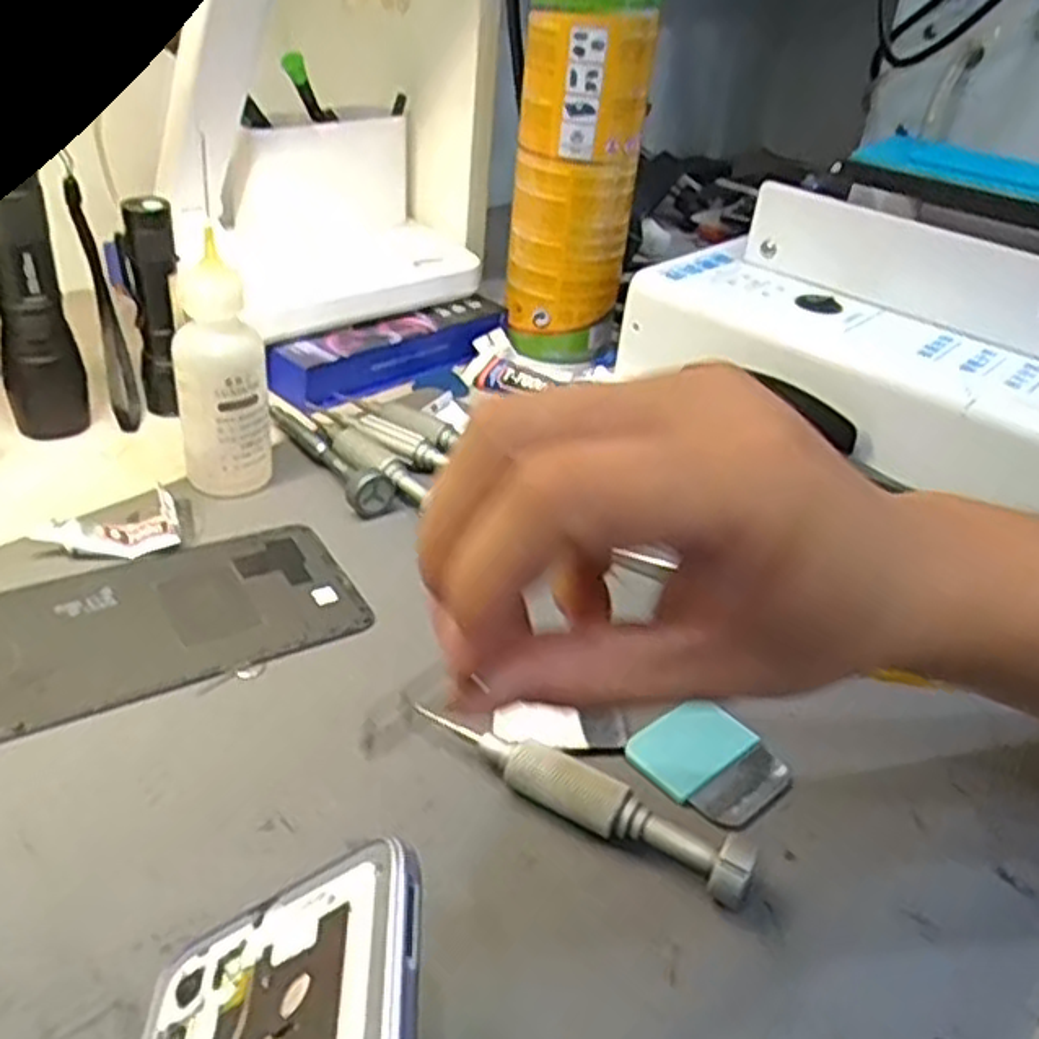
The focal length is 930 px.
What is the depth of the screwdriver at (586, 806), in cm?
26.5
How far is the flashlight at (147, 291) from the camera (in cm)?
42.3
